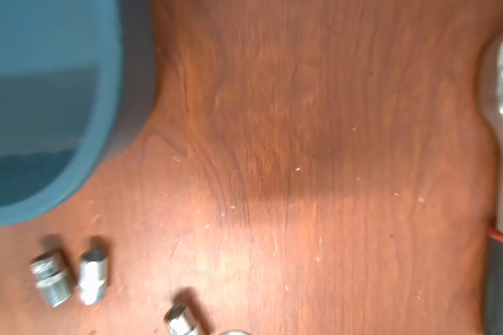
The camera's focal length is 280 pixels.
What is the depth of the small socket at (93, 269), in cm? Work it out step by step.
Actual size ≈ 2.9 cm
Endpoints: (92, 304), (94, 249)
Apparent size = √((94 - 92)² + (304 - 249)²) = 55 px
Distance = focal length · actual size / apparent size = 280 · 2.9 / 55 = 14.8 cm
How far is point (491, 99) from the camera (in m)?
0.12
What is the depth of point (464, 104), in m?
0.13
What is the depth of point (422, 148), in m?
0.14
